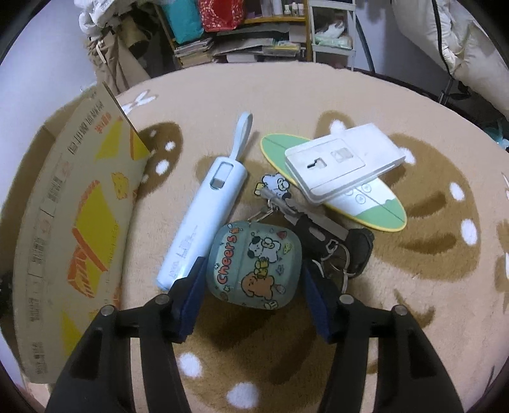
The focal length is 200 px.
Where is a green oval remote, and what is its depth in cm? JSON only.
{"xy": [374, 207], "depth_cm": 12.9}
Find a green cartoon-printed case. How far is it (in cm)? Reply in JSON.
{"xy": [255, 264], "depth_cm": 10.7}
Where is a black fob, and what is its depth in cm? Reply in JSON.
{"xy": [359, 250], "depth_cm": 11.9}
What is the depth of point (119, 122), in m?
0.138
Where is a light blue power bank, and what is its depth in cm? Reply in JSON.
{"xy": [207, 216], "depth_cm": 13.1}
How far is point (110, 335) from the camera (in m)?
0.049
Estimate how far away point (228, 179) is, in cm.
14.0
